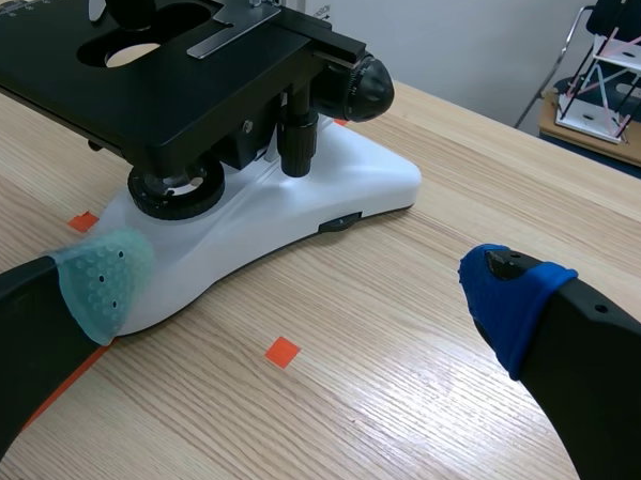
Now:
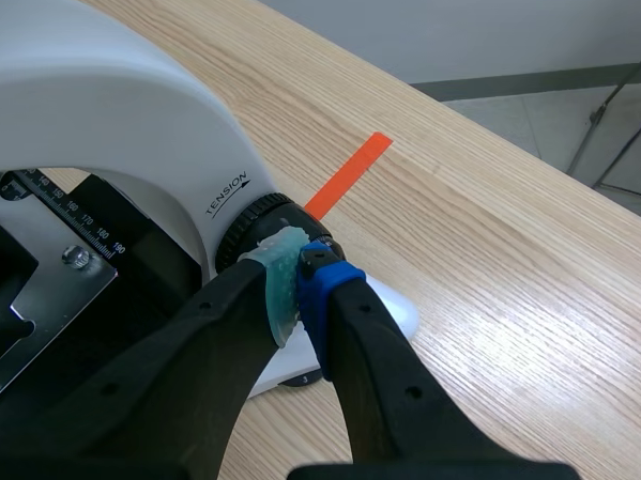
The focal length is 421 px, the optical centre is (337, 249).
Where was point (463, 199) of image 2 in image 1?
[428, 131]
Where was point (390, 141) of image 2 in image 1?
hidden
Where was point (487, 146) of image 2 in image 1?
[437, 104]
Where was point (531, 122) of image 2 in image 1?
hidden
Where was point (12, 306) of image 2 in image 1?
[212, 18]
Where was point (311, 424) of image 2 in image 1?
[348, 263]
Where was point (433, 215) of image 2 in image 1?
[410, 139]
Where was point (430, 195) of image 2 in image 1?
[404, 129]
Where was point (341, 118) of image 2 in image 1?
hidden
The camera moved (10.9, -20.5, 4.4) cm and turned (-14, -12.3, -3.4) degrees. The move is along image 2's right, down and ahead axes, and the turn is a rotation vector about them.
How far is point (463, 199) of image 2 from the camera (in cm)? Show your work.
Same point in image 1: (428, 131)
Lens distortion: small
With the camera's turn undone = (428, 131) rotated by (14, 12.3, 3.4) degrees = (558, 3)
Parallax in y = 3 - 199 = -196 px
Pixels from centre = 3 - 249 = -246 px
Depth = (focal length × move down - pixels from centre × move ahead) / parallax = (421 × (-20.5) - (-246) × 4.4) / (-196) = (-8630.5 - (-1082.4)) / (-196) = -7548.1 / (-196) = 38.5 cm
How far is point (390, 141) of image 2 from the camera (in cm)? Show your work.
Same point in image 1: hidden, so can't triangulate
Depth by eye ≈ 41.5 cm
